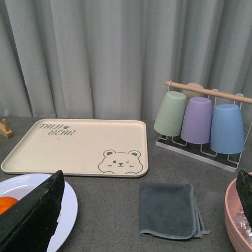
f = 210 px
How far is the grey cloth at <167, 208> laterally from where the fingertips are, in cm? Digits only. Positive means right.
7.1
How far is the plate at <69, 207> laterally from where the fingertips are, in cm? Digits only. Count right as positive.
-12.5
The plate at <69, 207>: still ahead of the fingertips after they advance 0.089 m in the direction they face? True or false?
true
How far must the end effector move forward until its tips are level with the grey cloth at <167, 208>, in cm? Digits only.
21.3
